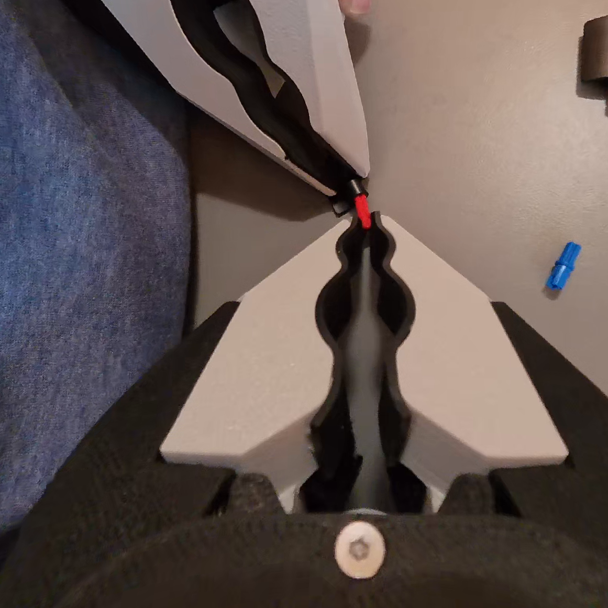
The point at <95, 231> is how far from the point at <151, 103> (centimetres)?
Just about 6.2 cm.
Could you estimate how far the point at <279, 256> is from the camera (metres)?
The point at <279, 256> sits about 0.165 m away.
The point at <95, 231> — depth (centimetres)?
Depth: 14.0 cm.
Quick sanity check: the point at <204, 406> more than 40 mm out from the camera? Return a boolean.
True
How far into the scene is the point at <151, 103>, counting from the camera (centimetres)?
About 16.7 cm from the camera.
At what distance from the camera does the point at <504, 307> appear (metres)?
Depth: 0.088 m.
